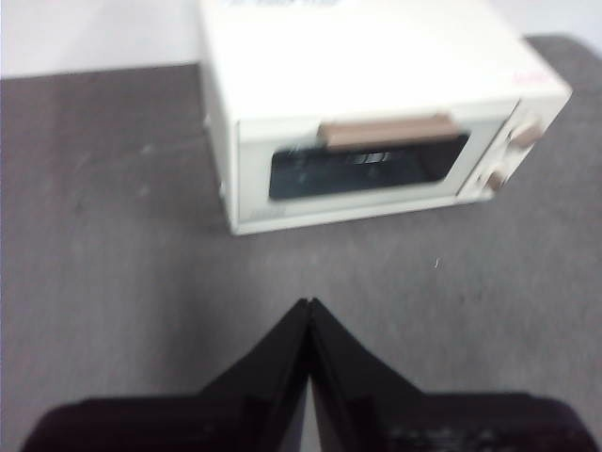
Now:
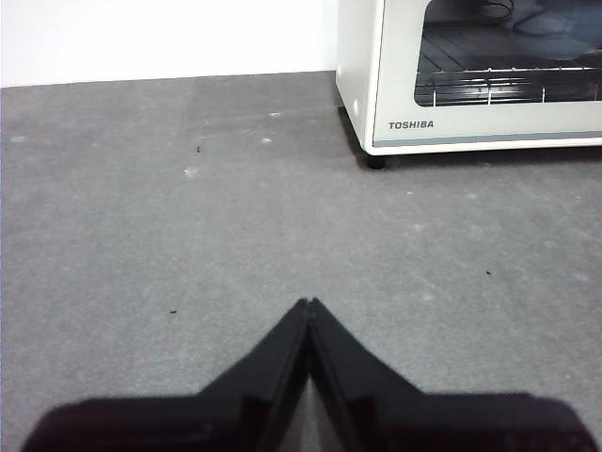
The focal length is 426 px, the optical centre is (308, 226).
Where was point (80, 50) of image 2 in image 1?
out of view
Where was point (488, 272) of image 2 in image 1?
hidden
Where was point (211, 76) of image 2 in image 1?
[72, 75]
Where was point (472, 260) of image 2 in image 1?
hidden
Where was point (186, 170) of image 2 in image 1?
[72, 243]
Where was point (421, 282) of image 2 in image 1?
hidden
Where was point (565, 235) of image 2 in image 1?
[367, 299]
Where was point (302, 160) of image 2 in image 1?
[179, 220]
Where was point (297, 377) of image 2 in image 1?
on the gripper
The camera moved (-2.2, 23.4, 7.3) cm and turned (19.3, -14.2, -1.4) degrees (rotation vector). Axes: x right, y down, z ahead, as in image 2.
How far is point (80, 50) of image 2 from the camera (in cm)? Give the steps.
In image 1: out of view, so can't triangulate
Depth by eye ≈ 60.2 cm
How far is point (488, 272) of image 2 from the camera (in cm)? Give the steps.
In image 1: hidden, so can't triangulate
Depth by eye ≈ 30.1 cm
